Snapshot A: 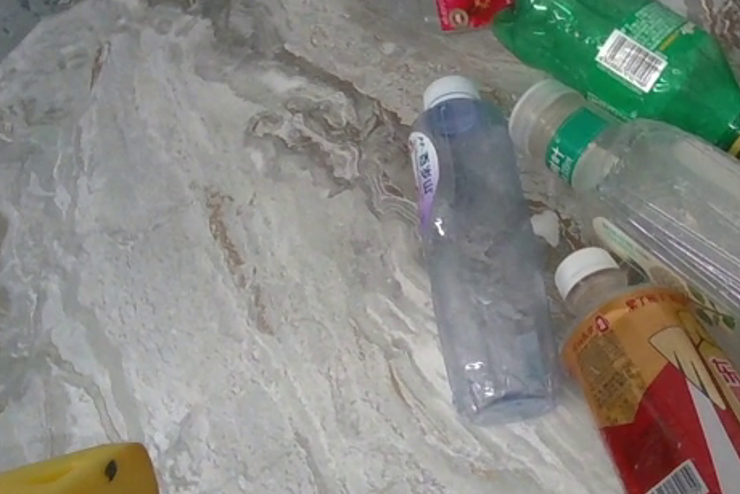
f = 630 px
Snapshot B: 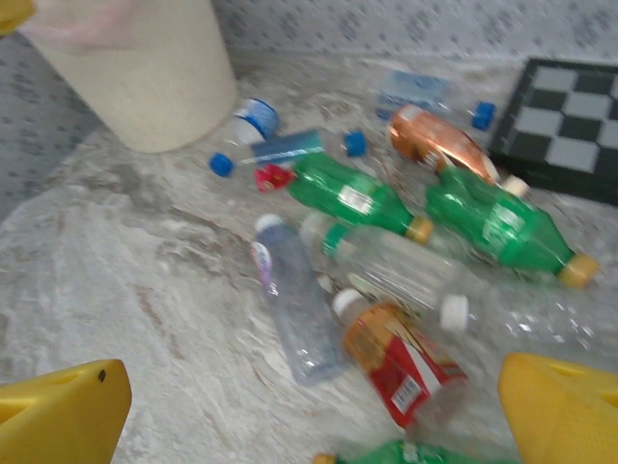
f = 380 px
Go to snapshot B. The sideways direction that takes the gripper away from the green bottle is left.
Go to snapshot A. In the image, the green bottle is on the right.
